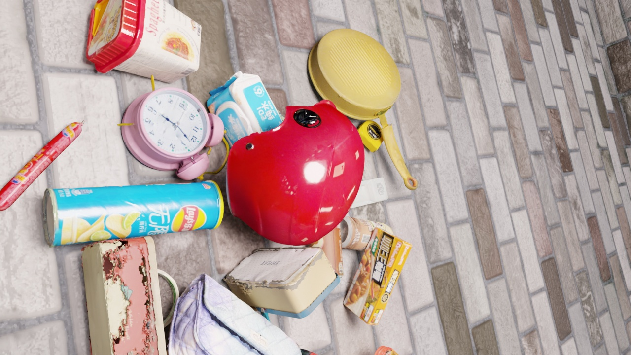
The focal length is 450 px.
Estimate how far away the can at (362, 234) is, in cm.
84.1
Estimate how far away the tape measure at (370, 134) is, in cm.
93.1
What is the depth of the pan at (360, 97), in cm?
90.7
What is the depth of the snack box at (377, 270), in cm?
78.8
